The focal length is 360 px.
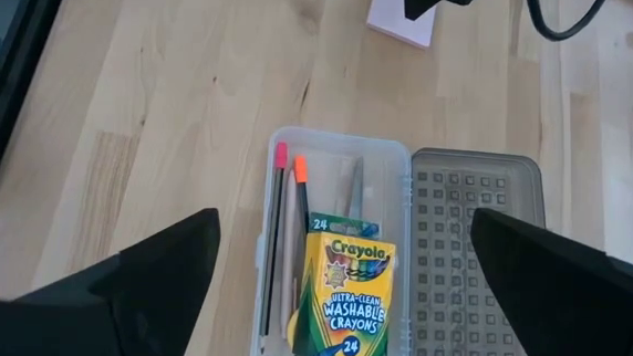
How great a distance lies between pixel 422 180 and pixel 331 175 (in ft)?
0.32

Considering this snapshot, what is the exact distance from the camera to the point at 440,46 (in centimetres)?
41.7

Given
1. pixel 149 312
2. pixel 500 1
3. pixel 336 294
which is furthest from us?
pixel 500 1

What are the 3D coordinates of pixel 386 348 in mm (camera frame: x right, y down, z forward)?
(56, 135, 283)

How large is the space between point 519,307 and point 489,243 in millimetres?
18

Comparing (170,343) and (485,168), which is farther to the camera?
(485,168)

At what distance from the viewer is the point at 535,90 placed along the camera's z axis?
446 millimetres

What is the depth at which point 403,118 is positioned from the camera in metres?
0.38

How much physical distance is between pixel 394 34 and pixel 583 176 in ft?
0.96

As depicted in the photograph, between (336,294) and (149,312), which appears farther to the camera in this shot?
(336,294)

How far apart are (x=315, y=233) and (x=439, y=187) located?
152mm

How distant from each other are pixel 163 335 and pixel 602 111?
585 mm

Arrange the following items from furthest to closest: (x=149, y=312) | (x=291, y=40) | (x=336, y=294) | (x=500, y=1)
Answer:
(x=500, y=1)
(x=291, y=40)
(x=336, y=294)
(x=149, y=312)

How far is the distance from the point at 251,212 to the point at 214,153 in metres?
0.06

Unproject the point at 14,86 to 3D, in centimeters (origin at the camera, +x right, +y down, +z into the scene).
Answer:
(-24.6, -7.4, 28.3)

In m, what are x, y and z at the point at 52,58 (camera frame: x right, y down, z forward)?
(-0.228, -0.104, 0.300)

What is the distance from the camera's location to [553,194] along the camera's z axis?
0.42 meters

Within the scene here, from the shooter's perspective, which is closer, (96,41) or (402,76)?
(96,41)

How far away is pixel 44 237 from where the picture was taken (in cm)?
27.3

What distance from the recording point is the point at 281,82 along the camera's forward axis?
1.158 ft

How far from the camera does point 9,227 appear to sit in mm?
268

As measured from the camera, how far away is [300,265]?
0.31m

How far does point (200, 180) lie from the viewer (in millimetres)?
313
